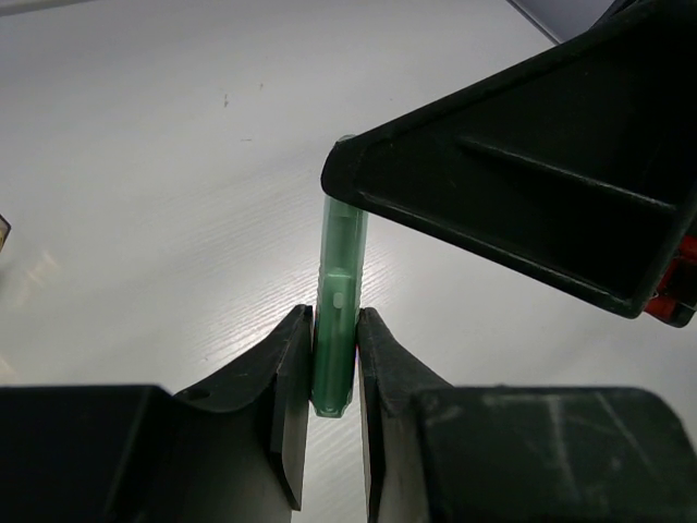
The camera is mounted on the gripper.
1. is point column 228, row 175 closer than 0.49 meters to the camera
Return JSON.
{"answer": true}
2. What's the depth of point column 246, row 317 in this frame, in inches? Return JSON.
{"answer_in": 13}
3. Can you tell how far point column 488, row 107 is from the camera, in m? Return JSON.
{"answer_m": 0.10}
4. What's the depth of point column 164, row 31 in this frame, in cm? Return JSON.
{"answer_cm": 45}
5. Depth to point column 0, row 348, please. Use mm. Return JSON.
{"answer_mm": 285}
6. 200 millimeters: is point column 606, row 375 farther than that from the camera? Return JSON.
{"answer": true}
